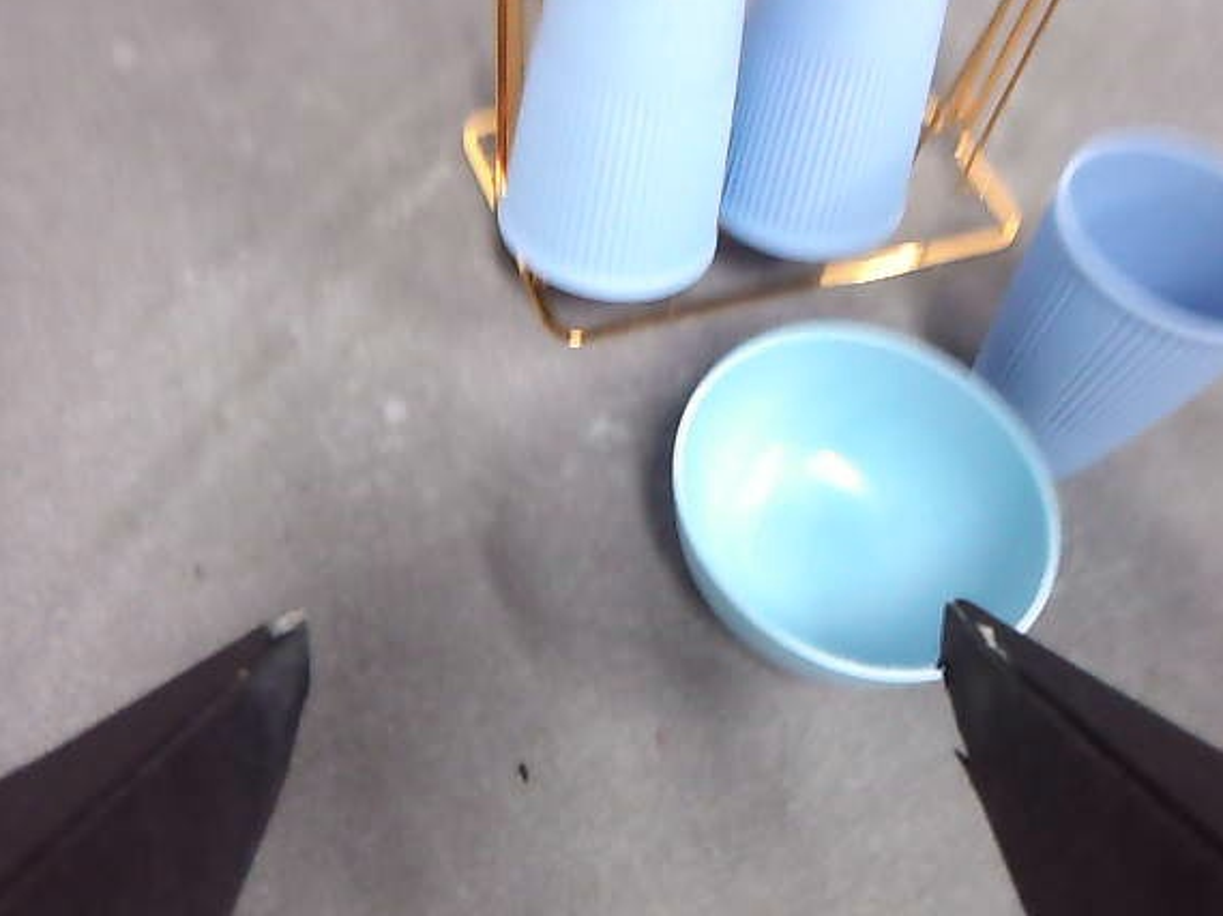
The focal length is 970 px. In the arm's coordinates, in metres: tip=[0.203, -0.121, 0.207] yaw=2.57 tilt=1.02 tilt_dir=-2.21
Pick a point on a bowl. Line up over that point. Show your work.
Bowl: pixel (859, 498)
Where the gripper would land: below the picture
Gap right in the picture: about 0.100 m
Gap up in the picture: about 0.133 m
Picture right, in the arm's axes = (cos(yaw), sin(yaw)) = (cos(2.57), sin(2.57)) = (-0.841, 0.541)
Picture up, in the arm's axes = (-sin(yaw), cos(yaw)) = (-0.541, -0.841)
Move = gap right * picture right + gap up * picture up = 0.100 * (-0.841, 0.541) + 0.133 * (-0.541, -0.841) = (-0.156, -0.058) m
Target = tip + move = (0.203, -0.121) + (-0.156, -0.058) = (0.047, -0.179) m
Distance to move = sqrt((-0.156)^2 + (-0.058)^2) = 0.166 m
Lined up to begin with (within 0.02 m)? 0.166 >= 0.02, so no
